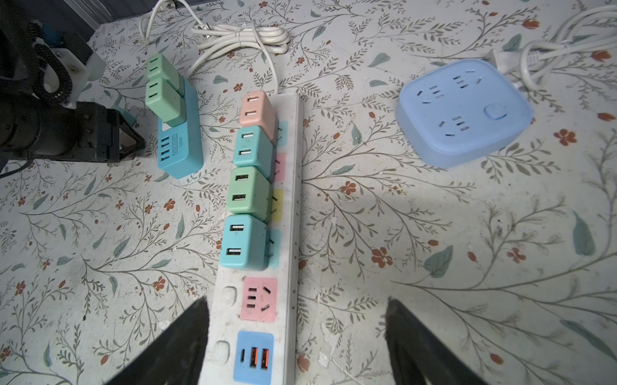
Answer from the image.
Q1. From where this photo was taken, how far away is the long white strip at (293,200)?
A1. I'd estimate 0.225 meters.

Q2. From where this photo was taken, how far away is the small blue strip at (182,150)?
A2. I'd estimate 0.291 meters.

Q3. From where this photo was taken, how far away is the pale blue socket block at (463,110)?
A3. I'd estimate 0.212 meters.

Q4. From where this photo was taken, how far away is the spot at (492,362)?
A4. I'd estimate 0.166 meters.

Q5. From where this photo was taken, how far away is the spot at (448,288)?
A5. I'd estimate 0.189 meters.

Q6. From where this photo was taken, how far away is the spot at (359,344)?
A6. I'd estimate 0.191 meters.

